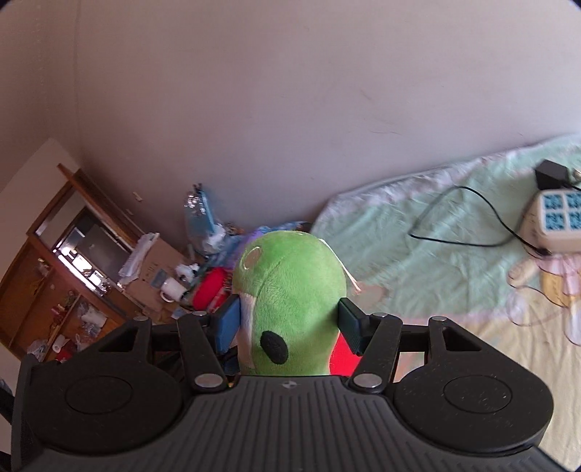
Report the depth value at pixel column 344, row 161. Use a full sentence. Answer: Seen from the camera, pixel column 344, row 161 lies at a depth of 26.2 inches.
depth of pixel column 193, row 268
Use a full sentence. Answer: In this image, the depth of pixel column 193, row 268 is roughly 46.5 inches.
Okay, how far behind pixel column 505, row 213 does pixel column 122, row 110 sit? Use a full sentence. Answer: The distance from the camera to pixel column 122, row 110 exceeds that to pixel column 505, row 213 by 24.6 inches.
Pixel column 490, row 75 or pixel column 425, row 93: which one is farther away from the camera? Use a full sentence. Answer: Between pixel column 490, row 75 and pixel column 425, row 93, the one lying at greater depth is pixel column 425, row 93.
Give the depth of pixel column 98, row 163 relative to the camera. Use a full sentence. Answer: Pixel column 98, row 163 has a depth from the camera of 65.2 inches.
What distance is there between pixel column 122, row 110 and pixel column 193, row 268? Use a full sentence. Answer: As the crow flies, pixel column 122, row 110 to pixel column 193, row 268 is 32.2 inches.
